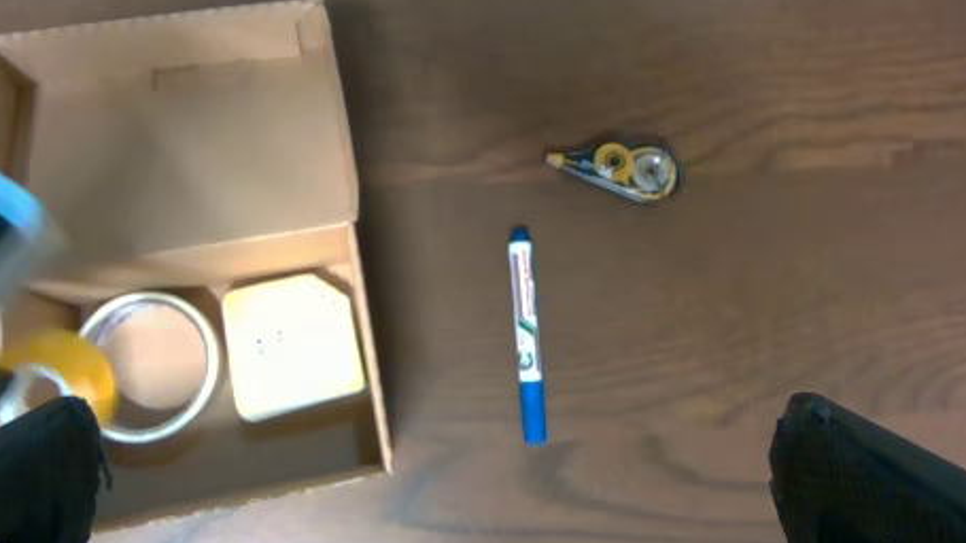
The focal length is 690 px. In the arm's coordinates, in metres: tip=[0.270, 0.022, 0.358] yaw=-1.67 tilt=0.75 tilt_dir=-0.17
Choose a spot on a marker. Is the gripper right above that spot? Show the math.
Marker: at (519, 242)
Going straight down, the gripper lands at: (394, 429)
Gap right in the picture ≈ 0.081 m
Gap up in the picture ≈ 0.123 m
Picture right, in the arm's axes = (cos(yaw), sin(yaw)) = (cos(-1.67), sin(-1.67)) = (-0.099, -0.995)
Picture up, in the arm's axes = (-sin(yaw), cos(yaw)) = (0.995, -0.099)
Move = gap right × picture right + gap up × picture up = 0.081 × (-0.099, -0.995) + 0.123 × (0.995, -0.099) = (0.114, -0.093) m
Goal = tip + move = (0.270, 0.022) + (0.114, -0.093) = (0.384, -0.071) m
Distance to move = √(0.114² + (-0.093)²) = 0.147 m
Lined up (within 0.02 m)? 0.147 ≥ 0.02, so no
